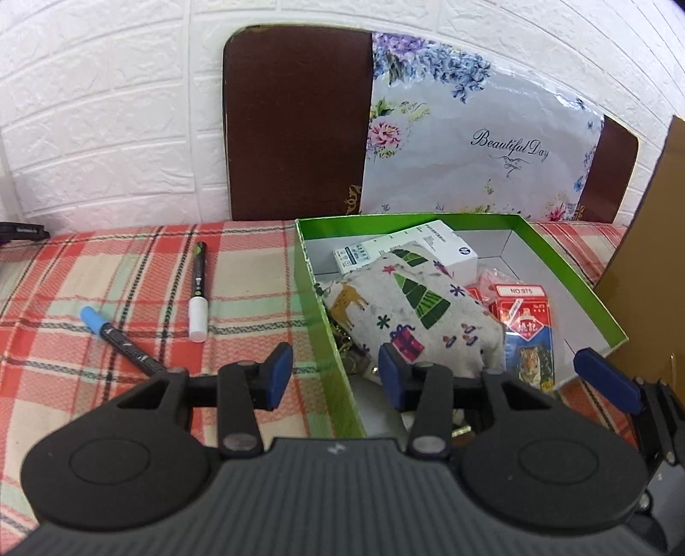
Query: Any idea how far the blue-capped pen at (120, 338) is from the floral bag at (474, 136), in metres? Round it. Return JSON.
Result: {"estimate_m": 0.47}
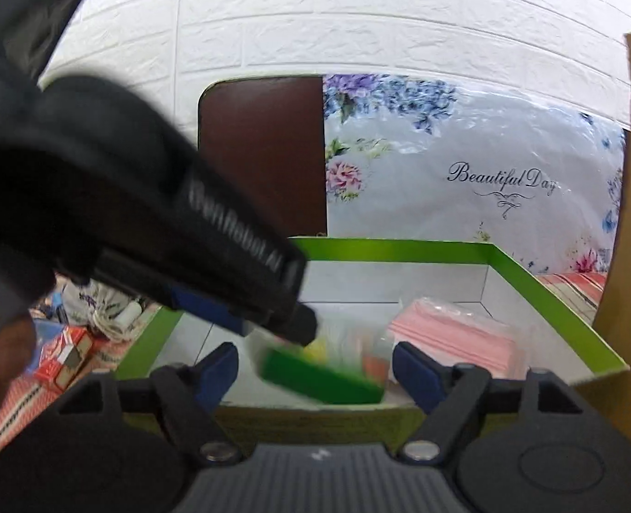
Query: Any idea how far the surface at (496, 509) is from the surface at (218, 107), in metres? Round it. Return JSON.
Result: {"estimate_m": 0.46}
